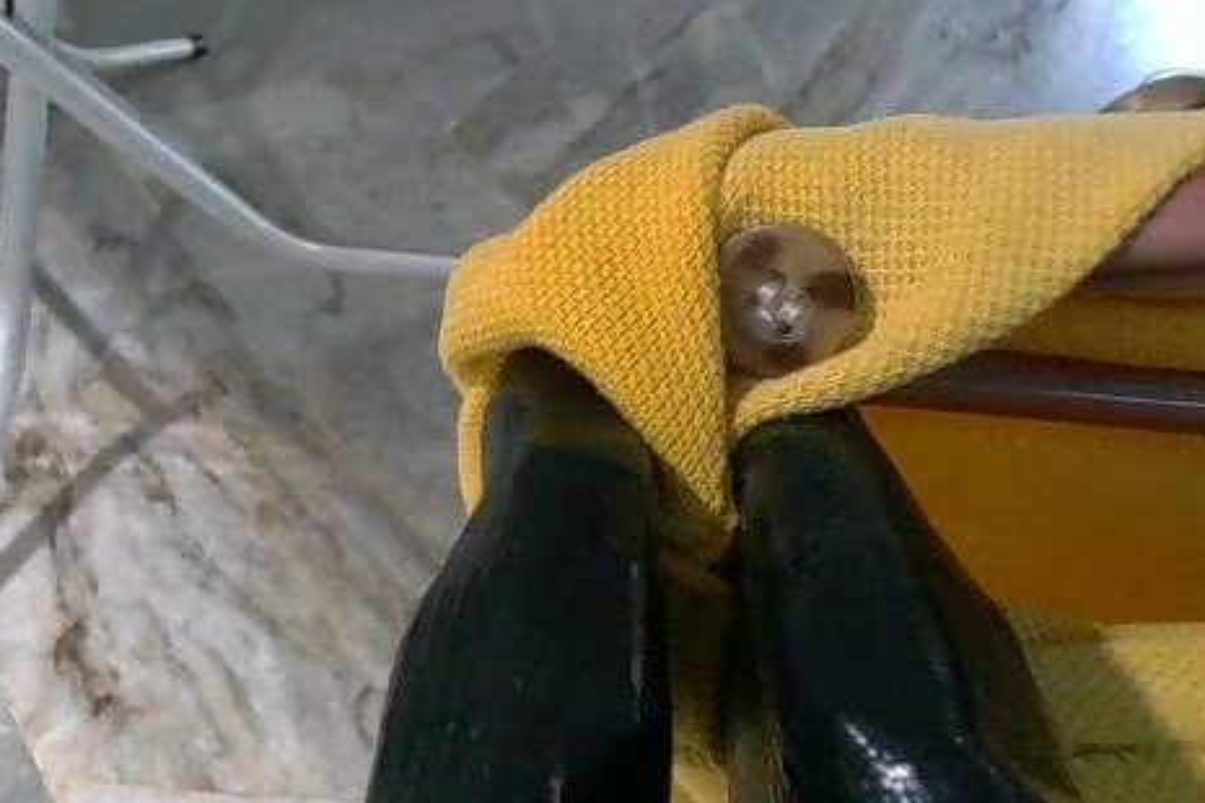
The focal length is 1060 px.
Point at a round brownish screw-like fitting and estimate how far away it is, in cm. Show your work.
Location: (794, 301)
Opposite edges: (721, 300), (866, 300)
Apparent span = 866 - 721 = 145 px
Real span ≈ 1.1 cm
Distance = focal length · real span / apparent span = 1060 · 1.1 / 145 = 8.0 cm
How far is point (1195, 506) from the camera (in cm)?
10.6
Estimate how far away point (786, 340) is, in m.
0.080
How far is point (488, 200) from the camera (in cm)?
113.7
